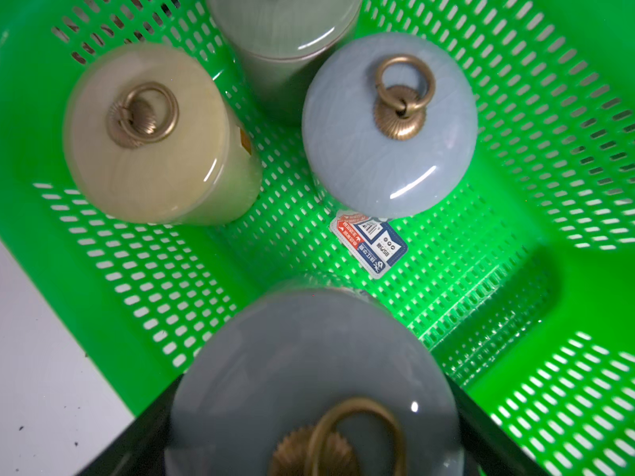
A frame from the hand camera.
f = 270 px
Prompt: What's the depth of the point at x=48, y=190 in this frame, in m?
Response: 0.134

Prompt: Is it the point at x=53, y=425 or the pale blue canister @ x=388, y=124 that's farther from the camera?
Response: point at x=53, y=425

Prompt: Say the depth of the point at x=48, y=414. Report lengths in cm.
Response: 21.3

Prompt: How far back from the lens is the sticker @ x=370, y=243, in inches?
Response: 8.1

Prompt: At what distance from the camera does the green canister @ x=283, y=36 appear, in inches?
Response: 4.8

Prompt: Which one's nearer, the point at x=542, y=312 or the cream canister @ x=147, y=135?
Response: cream canister @ x=147, y=135

